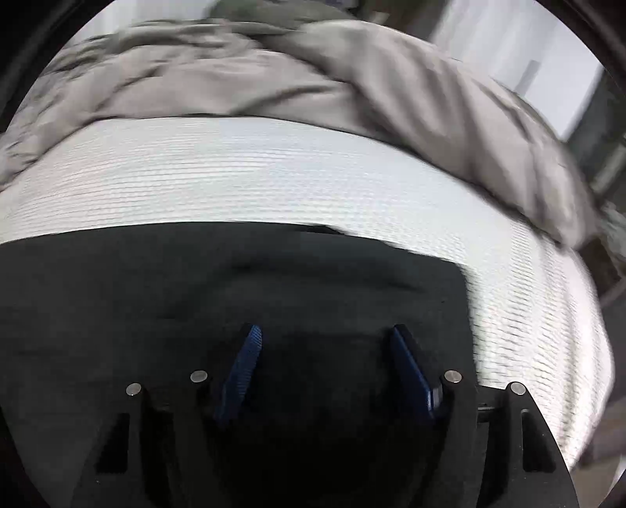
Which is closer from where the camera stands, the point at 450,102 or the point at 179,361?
the point at 179,361

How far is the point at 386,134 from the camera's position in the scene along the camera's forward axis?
0.348m

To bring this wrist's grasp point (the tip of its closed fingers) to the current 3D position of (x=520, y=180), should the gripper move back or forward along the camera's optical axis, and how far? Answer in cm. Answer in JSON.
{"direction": "forward", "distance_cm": 15.1}

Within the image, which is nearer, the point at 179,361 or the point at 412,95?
the point at 179,361

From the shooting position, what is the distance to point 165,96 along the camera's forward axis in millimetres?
285

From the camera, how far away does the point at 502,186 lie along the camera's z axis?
31.2 cm

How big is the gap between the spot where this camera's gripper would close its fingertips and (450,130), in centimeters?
35.3

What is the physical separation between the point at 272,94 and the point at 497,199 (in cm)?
42.8

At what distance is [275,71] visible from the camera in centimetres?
31.8

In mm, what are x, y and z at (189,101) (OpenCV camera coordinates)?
(-236, -287, 301)

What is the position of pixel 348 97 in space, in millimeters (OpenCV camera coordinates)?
(42, -273, 323)

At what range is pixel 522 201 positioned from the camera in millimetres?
304

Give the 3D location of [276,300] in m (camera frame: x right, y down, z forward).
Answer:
(-0.025, 0.020, 0.127)

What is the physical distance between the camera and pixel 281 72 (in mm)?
321

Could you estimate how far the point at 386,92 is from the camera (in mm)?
290

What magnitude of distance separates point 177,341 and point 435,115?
40.8 cm

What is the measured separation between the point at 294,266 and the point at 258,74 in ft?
1.277

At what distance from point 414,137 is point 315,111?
0.163m

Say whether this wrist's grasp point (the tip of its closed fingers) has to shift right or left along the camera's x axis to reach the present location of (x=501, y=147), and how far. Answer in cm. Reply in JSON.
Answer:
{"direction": "right", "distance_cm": 28.1}

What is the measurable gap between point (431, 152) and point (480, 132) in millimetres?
96

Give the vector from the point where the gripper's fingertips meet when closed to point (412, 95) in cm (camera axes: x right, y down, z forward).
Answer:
(13.6, -29.3, 15.0)

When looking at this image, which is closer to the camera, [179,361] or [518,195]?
[179,361]

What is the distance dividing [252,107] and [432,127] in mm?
286

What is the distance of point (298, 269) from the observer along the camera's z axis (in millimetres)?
143

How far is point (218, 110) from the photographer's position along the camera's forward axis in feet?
1.007
